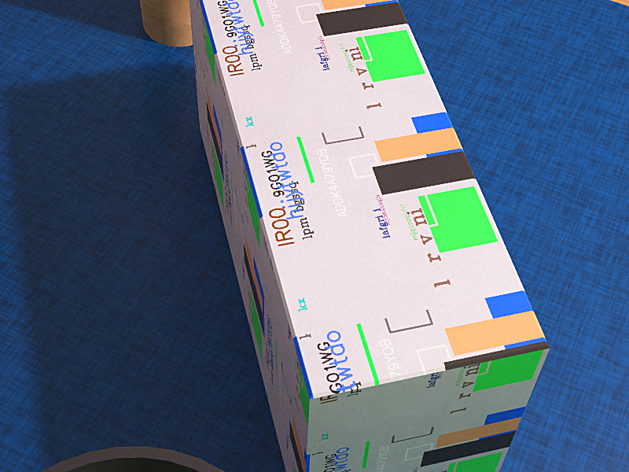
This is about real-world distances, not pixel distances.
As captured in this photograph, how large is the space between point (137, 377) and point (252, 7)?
134 mm

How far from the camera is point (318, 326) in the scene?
0.909 feet

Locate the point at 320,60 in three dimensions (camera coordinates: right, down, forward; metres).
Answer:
(0.002, -0.055, 0.335)

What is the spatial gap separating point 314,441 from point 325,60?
12.1 centimetres

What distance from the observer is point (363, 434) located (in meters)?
0.29

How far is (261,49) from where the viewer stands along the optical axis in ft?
1.10

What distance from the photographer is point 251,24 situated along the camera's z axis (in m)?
0.34

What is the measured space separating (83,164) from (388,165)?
0.17 meters

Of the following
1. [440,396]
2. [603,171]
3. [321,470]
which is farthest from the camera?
[603,171]

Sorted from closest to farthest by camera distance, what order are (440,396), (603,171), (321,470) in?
(440,396)
(321,470)
(603,171)

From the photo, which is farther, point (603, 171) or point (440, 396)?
point (603, 171)

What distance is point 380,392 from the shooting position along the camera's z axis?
27.2 cm

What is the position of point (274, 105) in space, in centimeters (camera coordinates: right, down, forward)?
(-1.2, -4.0, 32.3)

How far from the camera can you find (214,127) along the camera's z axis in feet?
1.25

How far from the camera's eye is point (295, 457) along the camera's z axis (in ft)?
1.05

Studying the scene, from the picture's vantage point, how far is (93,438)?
360mm

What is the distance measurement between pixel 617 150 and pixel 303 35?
167 millimetres

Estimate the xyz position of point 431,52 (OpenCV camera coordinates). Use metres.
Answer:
(0.052, -0.082, 0.474)

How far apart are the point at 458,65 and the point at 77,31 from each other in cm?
17.0

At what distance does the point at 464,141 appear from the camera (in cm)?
44.3

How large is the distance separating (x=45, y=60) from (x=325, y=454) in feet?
0.82

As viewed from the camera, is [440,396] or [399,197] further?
[399,197]
